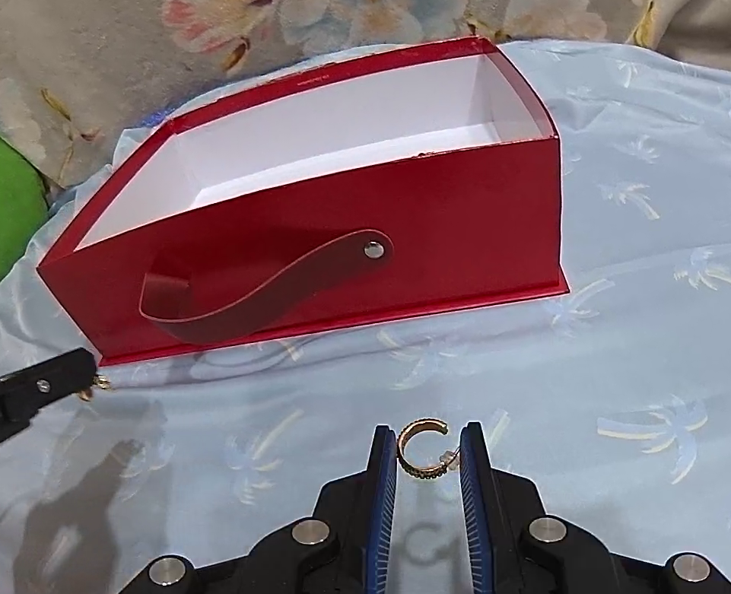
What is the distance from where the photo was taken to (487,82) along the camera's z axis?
39.2 centimetres

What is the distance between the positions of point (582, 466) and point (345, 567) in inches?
5.27

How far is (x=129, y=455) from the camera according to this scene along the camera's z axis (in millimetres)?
240

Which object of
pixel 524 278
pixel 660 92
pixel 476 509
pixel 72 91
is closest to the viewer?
pixel 476 509

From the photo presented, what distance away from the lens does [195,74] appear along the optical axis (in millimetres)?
557

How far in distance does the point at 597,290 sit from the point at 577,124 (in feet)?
0.747

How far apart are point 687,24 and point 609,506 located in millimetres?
558

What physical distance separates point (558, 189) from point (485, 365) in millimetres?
93

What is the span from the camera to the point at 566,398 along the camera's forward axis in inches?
7.62

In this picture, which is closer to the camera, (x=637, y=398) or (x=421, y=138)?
(x=637, y=398)

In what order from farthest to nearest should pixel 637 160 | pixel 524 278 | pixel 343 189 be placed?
pixel 637 160, pixel 524 278, pixel 343 189

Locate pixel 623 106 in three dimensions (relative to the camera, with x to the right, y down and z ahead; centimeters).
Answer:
(24.1, -19.0, 38.0)

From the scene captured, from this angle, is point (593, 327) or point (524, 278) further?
point (524, 278)

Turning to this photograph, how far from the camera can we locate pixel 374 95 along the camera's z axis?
1.366ft

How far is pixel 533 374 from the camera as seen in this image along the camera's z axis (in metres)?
0.209

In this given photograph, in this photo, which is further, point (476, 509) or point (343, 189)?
point (343, 189)

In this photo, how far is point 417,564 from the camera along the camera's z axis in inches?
6.20

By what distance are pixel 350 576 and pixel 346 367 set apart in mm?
175

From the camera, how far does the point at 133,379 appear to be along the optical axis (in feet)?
0.947

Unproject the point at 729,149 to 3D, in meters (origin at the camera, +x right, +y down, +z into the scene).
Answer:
(0.314, -0.139, 0.310)

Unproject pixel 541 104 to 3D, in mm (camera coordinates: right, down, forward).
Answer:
(89, -103, 221)

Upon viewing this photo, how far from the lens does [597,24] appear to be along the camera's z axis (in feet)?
1.519

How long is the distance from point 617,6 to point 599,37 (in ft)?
0.170
